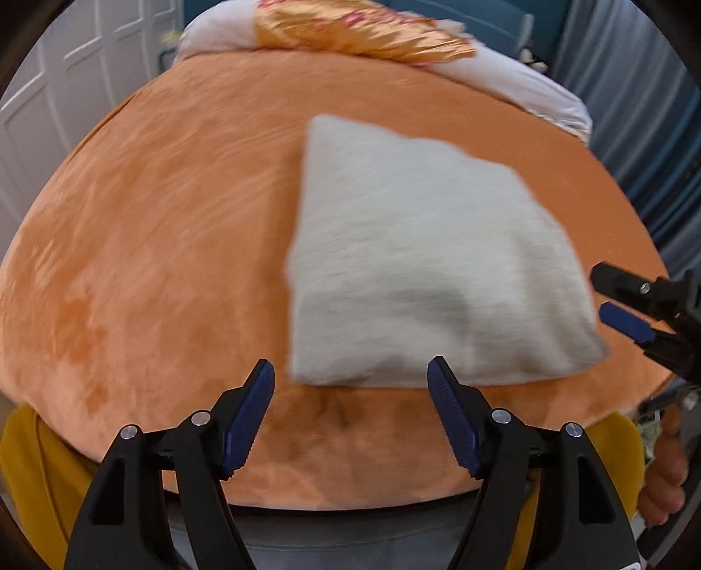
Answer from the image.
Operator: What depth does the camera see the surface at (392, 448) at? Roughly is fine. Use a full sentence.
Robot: Looking through the camera, the surface at (392, 448) is about 159 mm away.
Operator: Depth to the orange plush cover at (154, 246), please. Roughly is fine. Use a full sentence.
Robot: From the viewpoint of this photo, the orange plush cover at (154, 246) is 200 mm away.
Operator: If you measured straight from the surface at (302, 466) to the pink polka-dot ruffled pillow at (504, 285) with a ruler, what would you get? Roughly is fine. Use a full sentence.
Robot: I'd need a view that shows the pink polka-dot ruffled pillow, and this one doesn't.
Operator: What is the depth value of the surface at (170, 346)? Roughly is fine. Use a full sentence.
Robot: Seen from the camera, the surface at (170, 346) lies at a depth of 164 mm.
